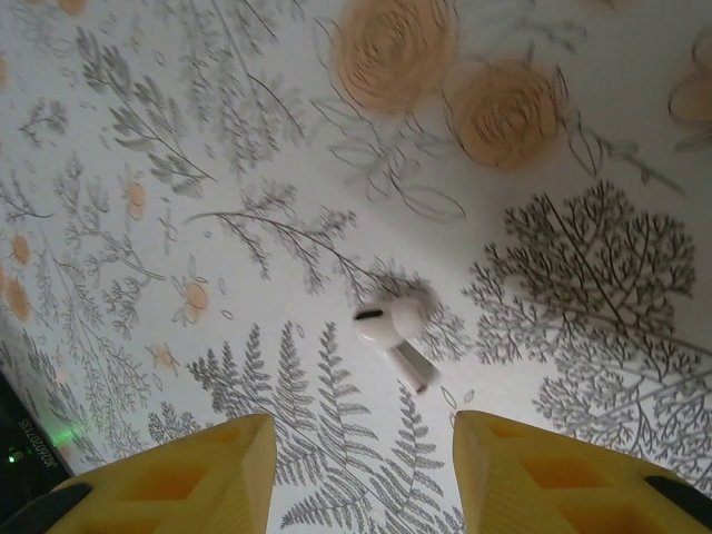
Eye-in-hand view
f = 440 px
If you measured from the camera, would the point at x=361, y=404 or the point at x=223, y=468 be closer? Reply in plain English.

That's the point at x=223, y=468.

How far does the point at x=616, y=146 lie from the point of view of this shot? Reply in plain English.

That's 0.103 m.

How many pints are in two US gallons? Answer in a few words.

16 US pints

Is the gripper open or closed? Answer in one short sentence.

The gripper is open.

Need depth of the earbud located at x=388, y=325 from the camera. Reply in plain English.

Maybe 0.131 m.

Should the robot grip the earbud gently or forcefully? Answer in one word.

Gently

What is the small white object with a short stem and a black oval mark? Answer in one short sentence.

It is a wireless earbud.

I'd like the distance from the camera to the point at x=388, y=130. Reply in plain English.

Looks like 0.133 m.

